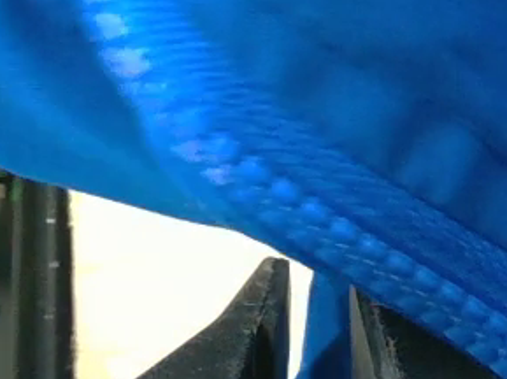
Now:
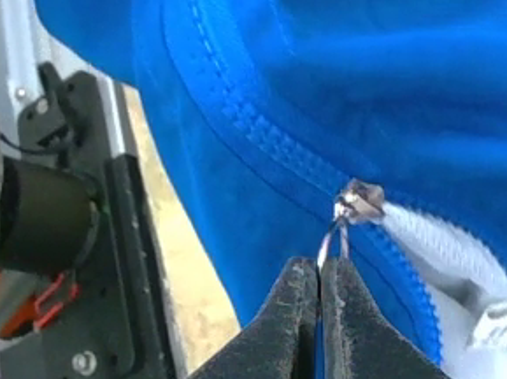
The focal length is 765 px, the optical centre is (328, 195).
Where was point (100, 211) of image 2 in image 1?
[7, 197]
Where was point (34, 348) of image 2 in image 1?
out of view
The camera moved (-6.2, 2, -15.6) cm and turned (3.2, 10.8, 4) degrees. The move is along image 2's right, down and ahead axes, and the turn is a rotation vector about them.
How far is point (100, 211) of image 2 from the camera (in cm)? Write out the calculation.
Match in image 1: (7, 197)
Lens distortion: small
With the camera's turn undone = (7, 197) rotated by (-3.2, -10.8, -4) degrees = (-178, 273)
Shift in x = -178 − 100 = -278 px
Pixels from centre = -178 − 328 = -506 px
Depth = (focal length × move right − pixels from centre × move ahead) / shift = (765 × (-6.2) − (-506) × (-15.6)) / (-278) = (-4743 − 7893.6) / (-278) = -12636.6 / (-278) = 45.5 cm
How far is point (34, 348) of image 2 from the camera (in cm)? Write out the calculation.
Match in image 1: out of view, so can't triangulate
Depth by eye ≈ 46.3 cm
